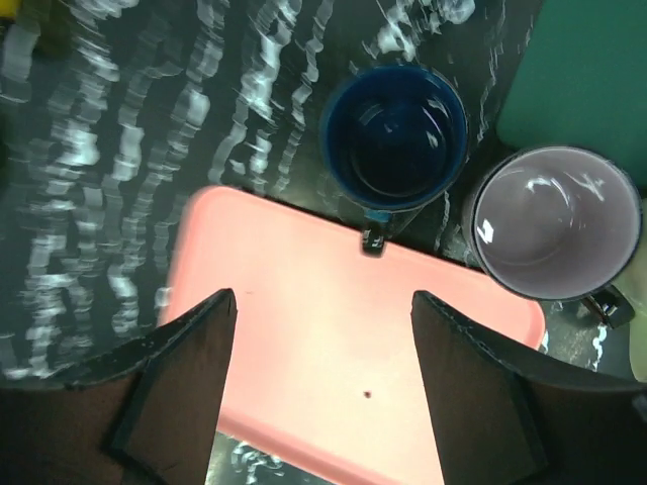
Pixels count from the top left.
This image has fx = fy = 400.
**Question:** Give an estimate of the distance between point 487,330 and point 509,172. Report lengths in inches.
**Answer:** ~9 in

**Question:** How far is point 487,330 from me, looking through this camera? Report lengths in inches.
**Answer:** ~4 in

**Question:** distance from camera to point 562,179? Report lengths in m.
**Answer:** ~0.27 m

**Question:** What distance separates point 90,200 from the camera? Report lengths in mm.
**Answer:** ~387 mm

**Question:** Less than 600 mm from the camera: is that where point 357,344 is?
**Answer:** yes

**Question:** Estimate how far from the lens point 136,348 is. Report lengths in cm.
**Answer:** ~9 cm

